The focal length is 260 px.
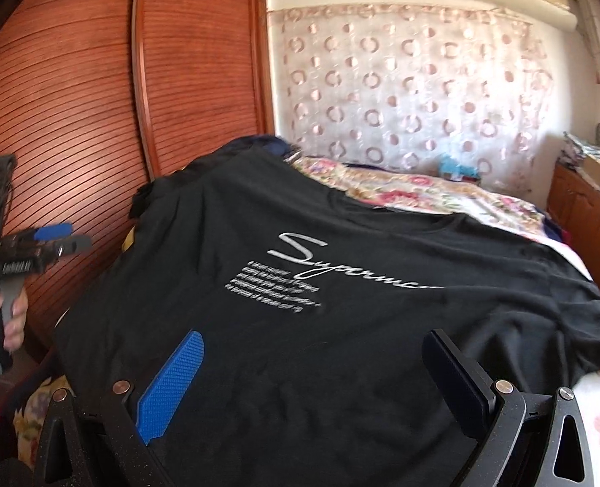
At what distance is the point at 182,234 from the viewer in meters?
0.360

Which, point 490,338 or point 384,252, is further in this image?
point 384,252

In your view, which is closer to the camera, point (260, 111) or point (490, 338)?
point (490, 338)

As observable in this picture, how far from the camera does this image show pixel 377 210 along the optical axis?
0.452 metres

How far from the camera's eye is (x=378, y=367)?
0.199m

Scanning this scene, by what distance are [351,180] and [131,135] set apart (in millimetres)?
1061

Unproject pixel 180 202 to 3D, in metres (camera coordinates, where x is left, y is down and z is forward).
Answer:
(0.180, -0.063, 0.367)

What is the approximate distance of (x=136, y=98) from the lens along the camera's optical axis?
70.1cm

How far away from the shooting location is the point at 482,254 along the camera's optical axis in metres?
0.305

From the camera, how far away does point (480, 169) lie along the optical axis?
5.435 ft

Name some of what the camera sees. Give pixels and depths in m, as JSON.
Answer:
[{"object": "black T-shirt", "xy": [356, 329], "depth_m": 0.240}]

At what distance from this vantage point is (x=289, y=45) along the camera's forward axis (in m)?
1.870

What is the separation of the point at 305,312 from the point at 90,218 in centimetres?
83.0

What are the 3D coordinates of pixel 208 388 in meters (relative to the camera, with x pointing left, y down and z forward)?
(0.082, 0.125, 0.195)

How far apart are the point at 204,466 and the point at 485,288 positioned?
33.2 centimetres

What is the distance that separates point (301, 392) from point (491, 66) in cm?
225.0

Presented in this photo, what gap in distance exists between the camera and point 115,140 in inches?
27.21

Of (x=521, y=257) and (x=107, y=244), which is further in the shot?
(x=107, y=244)
